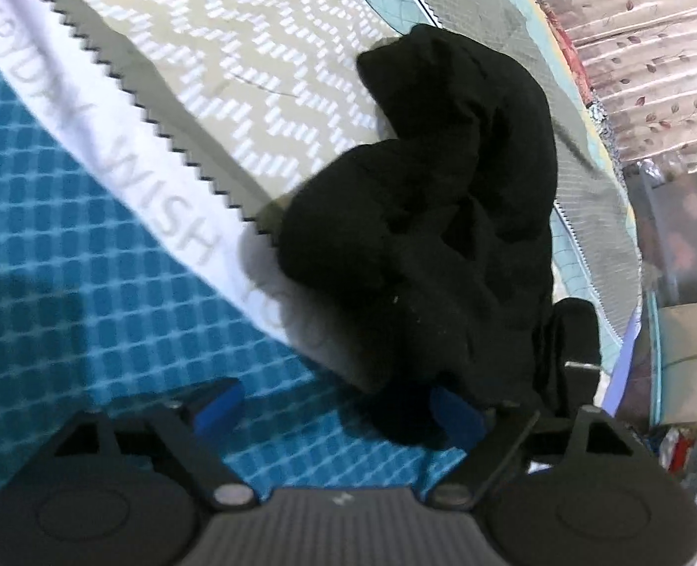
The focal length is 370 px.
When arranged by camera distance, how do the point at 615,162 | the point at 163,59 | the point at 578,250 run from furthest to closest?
the point at 615,162 > the point at 578,250 > the point at 163,59

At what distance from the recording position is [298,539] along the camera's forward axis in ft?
0.155

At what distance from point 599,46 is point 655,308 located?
86.7cm

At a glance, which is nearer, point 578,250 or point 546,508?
point 546,508

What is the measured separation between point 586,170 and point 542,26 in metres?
0.274

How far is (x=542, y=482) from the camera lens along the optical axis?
0.186ft

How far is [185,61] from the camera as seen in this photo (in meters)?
0.157

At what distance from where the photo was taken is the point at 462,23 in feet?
1.181

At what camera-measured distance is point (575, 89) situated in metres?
0.535

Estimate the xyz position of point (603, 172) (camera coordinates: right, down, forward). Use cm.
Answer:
(50.4, -22.5, 58.0)

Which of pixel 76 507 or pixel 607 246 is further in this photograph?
pixel 607 246

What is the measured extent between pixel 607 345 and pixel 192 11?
893 mm

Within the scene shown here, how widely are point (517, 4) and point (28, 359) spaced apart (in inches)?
28.06

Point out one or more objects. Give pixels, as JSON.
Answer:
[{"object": "bed cover", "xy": [244, 82]}]

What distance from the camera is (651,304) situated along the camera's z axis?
81.6 cm

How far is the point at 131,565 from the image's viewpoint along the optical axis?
0.115 ft

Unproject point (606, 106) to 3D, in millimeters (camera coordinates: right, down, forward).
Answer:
(964, -669, 1010)

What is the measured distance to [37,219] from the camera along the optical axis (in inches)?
3.97
